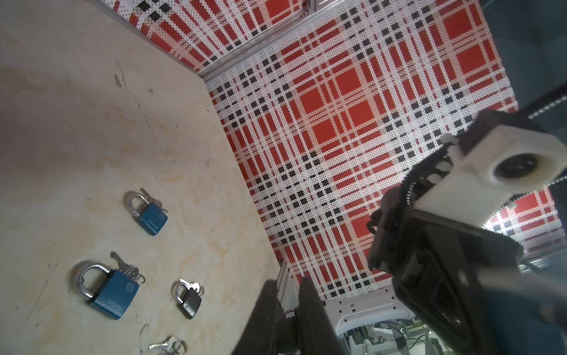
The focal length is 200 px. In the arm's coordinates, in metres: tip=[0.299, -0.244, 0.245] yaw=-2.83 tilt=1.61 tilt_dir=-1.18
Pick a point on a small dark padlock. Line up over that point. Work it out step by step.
Small dark padlock: pixel (190, 301)
Spot straight below the gripper: below the picture
Offset right in the picture ≈ 0.108 m
Offset up in the picture ≈ 0.155 m
Picture right, in the arm's axes = (cos(yaw), sin(yaw)) = (cos(-2.83), sin(-2.83)) = (-0.952, -0.307)
Picture up, in the arm's axes = (-sin(yaw), cos(yaw)) = (0.307, -0.952)
Move = offset right × picture right + offset up × picture up = 0.108 × (-0.952, -0.307) + 0.155 × (0.307, -0.952) = (-0.055, -0.181) m
Target = tip + move = (0.299, -0.244) + (-0.055, -0.181) = (0.244, -0.425) m
Length of the move = √((-0.055)² + (-0.181)²) = 0.189 m
Lined up already (within 0.02 m)? 0.189 ≥ 0.02, so no
